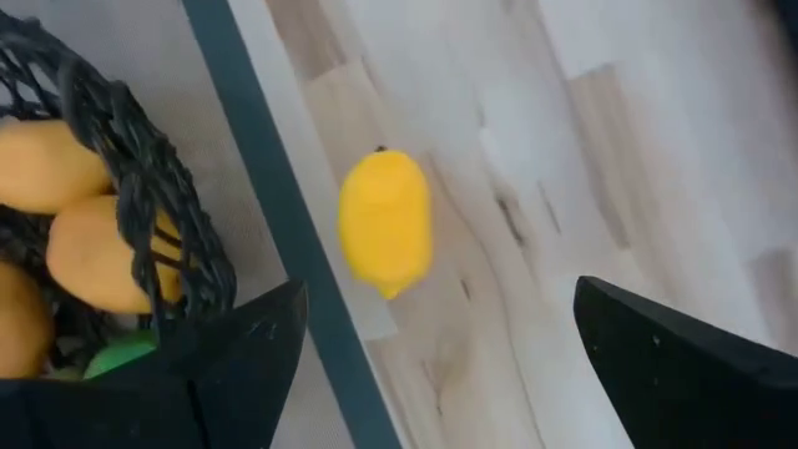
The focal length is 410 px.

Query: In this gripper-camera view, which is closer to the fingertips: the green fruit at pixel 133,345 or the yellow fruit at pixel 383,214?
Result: The yellow fruit
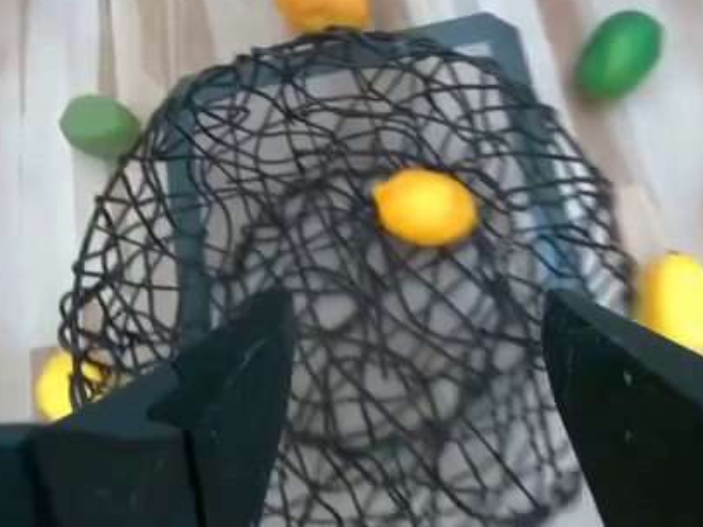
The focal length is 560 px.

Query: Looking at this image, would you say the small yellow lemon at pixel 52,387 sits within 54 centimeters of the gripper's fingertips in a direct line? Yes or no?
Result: Yes
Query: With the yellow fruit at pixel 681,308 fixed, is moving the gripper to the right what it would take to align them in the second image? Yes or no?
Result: Yes
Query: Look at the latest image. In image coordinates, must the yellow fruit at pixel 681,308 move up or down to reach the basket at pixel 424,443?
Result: Down
